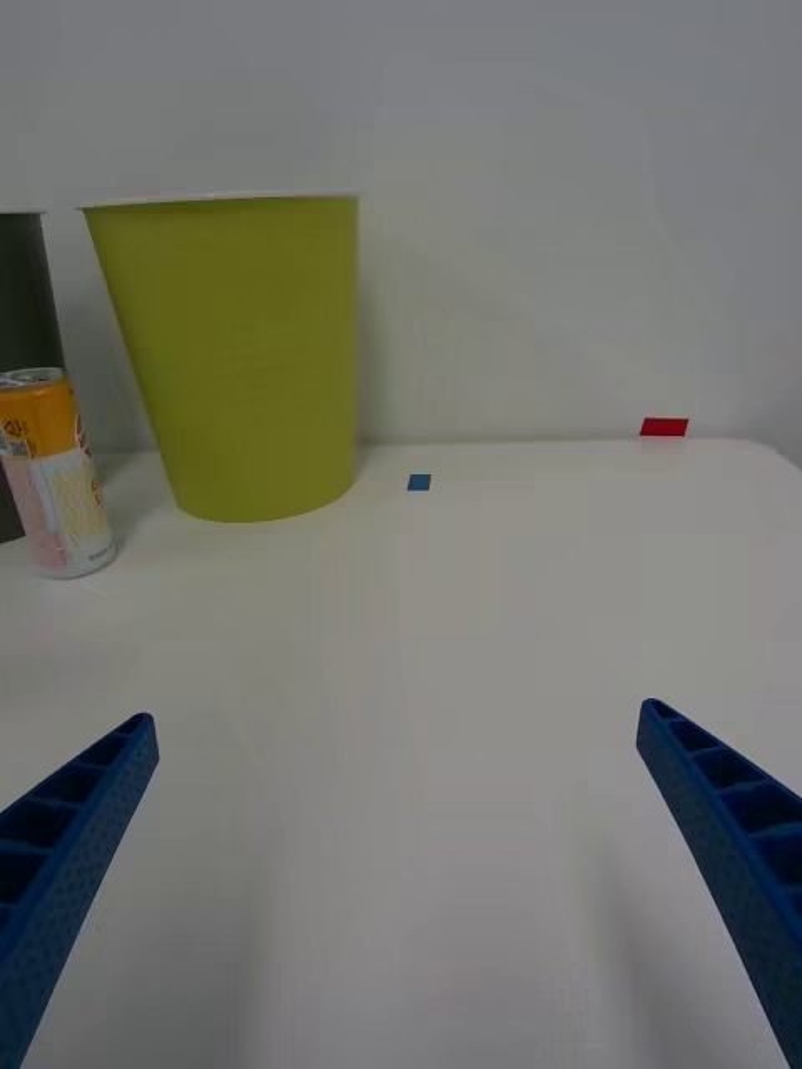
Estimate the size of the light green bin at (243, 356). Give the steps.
Physical size: about 22.7 cm
Opposite edges: (219, 199), (236, 522)
Size in pixels = sqrt((236 - 219)^2 + (522 - 199)^2) = 323 px
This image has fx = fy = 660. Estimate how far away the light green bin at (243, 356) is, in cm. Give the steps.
Depth = focal length * physical size / size in pixels = 660 * 22.7 / 323 = 46.4 cm
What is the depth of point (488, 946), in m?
0.214
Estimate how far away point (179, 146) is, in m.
0.545
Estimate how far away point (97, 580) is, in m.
0.440
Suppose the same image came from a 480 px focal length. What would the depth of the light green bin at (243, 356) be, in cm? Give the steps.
Depth = focal length * physical size / size in pixels = 480 * 22.7 / 323 = 33.7 cm
